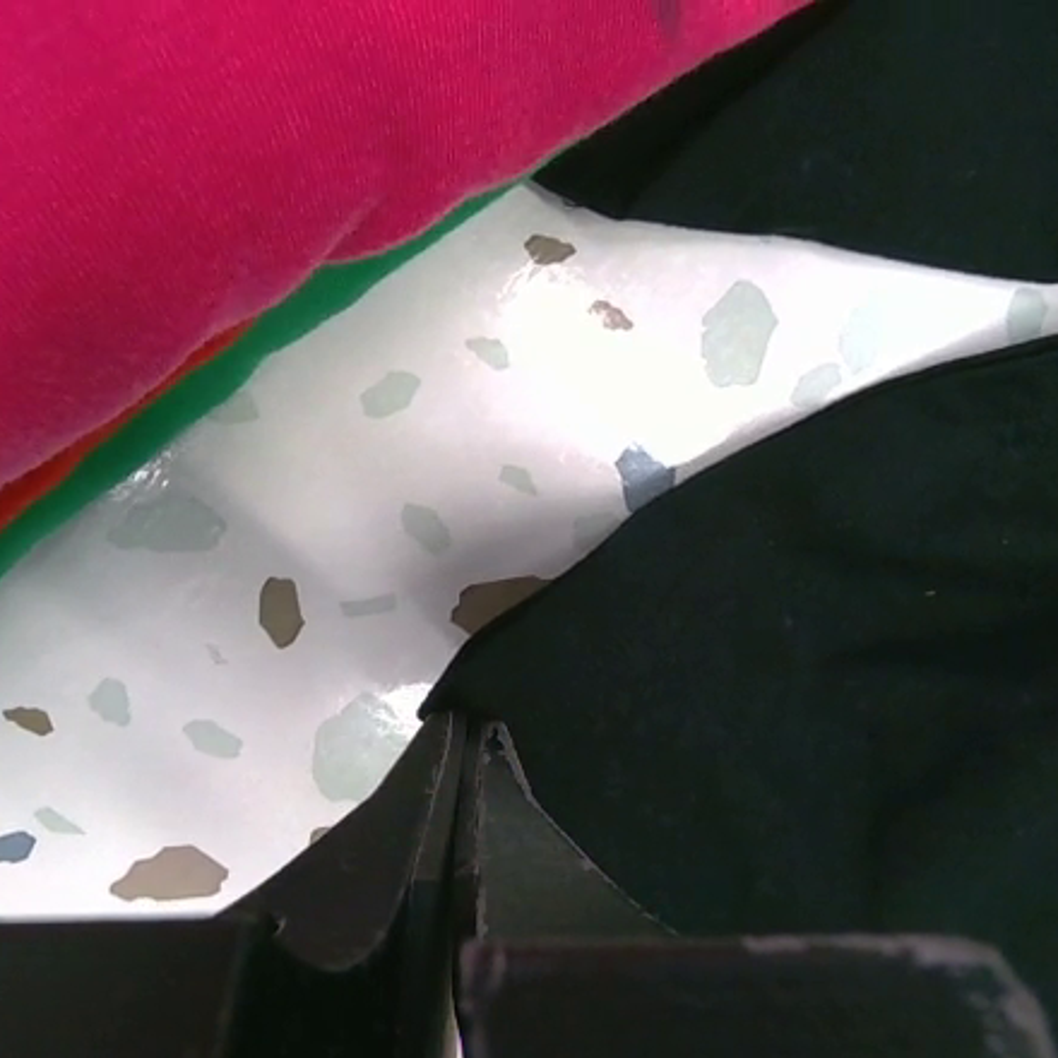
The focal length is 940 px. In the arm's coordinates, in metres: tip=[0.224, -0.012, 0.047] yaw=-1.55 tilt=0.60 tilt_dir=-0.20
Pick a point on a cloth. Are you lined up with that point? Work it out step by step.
Cloth: pixel (8, 205)
Where the gripper would land if lowered straight down: (446, 661)
Offset right in the image ≈ -0.040 m
Offset up in the image ≈ 0.071 m
Image right, in the arm's axes = (cos(yaw), sin(yaw)) = (cos(-1.55), sin(-1.55)) = (0.021, -1.000)
Image up, in the arm's axes = (-sin(yaw), cos(yaw)) = (1.000, 0.021)
Move = offset right × image right + offset up × image up = -0.040 × (0.021, -1.000) + 0.071 × (1.000, 0.021) = (0.070, 0.041) m
Target = tip + move = (0.224, -0.012) + (0.070, 0.041) = (0.294, 0.029) m
Length of the move = √(0.070² + 0.041²) = 0.081 m
Lined up (within 0.02 m)? 0.081 ≥ 0.02, so no
